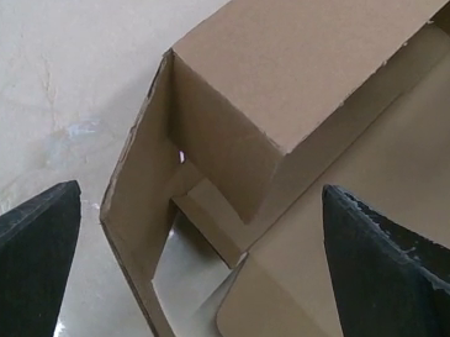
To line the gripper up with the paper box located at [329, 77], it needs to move 45 mm right.
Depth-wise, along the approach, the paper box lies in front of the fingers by 43 mm.
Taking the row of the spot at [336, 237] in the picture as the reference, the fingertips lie above it.
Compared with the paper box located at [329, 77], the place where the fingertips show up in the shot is lower.
